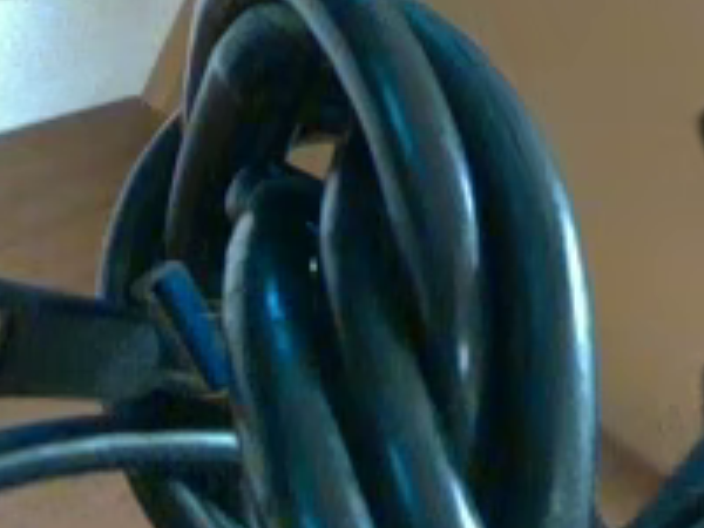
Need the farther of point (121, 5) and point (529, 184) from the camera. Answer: point (121, 5)
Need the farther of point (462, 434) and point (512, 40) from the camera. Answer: point (512, 40)
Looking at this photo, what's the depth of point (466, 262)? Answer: 7.0 cm
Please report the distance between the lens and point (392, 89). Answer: 7.5 cm
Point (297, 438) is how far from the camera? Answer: 6.7 cm
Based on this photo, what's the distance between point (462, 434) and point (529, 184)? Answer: 1.7 cm
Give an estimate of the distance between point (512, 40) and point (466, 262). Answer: 84.3 cm
